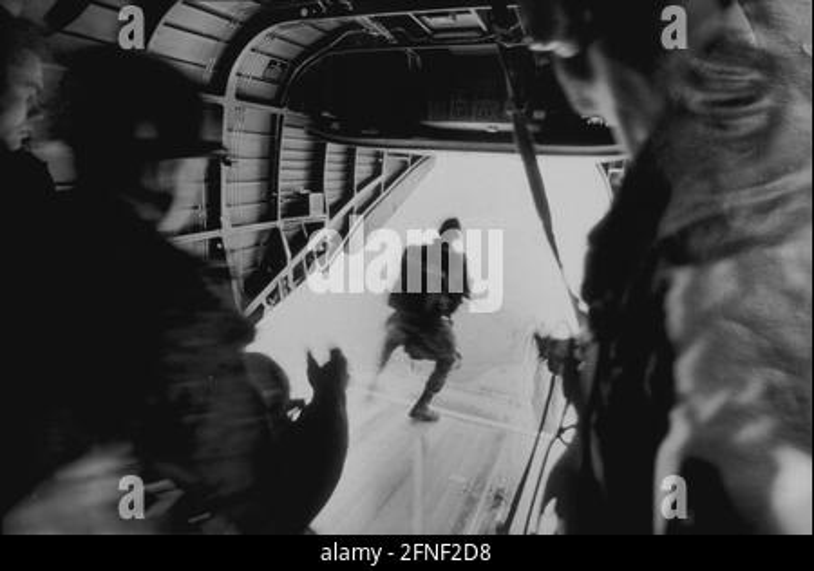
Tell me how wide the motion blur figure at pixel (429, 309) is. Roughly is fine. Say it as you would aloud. Fifty-two centimetres
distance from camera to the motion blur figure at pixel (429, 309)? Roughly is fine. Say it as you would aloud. Four hundred sixty-eight centimetres
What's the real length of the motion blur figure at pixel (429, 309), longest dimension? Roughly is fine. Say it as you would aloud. One hundred sixty-five centimetres
